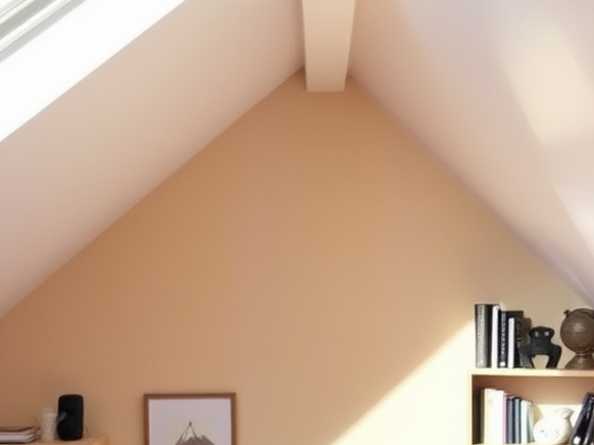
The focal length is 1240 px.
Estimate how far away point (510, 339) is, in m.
5.48
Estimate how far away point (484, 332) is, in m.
5.50
